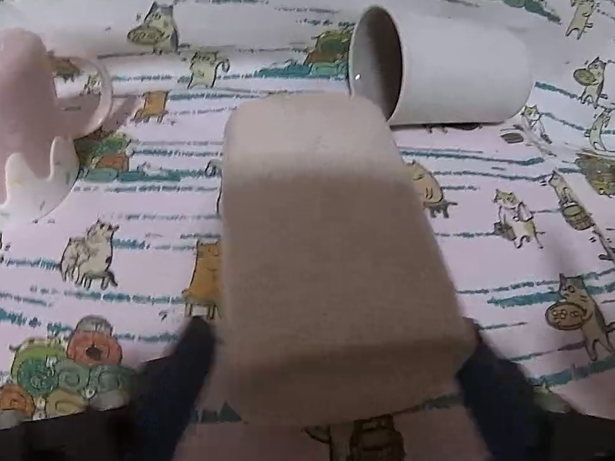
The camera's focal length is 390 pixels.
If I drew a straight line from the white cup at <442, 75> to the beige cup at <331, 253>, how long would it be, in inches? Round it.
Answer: 6 inches or so.
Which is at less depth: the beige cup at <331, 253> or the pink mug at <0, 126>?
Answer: Closer: the beige cup
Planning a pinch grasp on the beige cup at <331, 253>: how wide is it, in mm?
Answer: Somewhere near 59 millimeters.
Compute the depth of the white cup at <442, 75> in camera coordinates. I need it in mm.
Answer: Approximately 211 millimeters.
